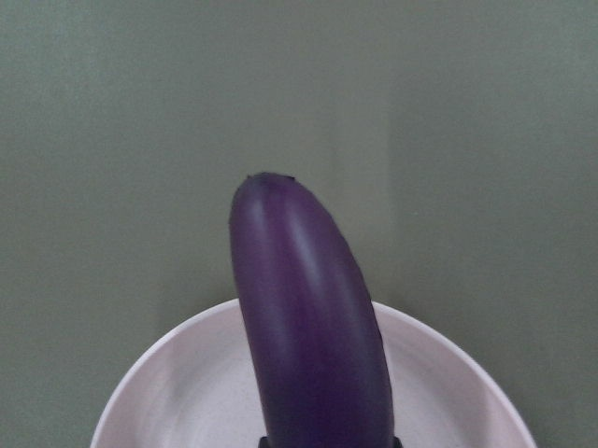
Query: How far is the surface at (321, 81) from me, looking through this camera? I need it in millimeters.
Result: ~212 mm
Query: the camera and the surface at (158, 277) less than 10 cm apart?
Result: no
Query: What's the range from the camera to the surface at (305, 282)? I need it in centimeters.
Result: ~11.3 cm
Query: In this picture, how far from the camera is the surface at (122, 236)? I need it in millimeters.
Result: ~223 mm
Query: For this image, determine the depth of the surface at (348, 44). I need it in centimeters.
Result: ~21.1 cm
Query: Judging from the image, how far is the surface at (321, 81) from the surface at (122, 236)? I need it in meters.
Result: ~0.127 m
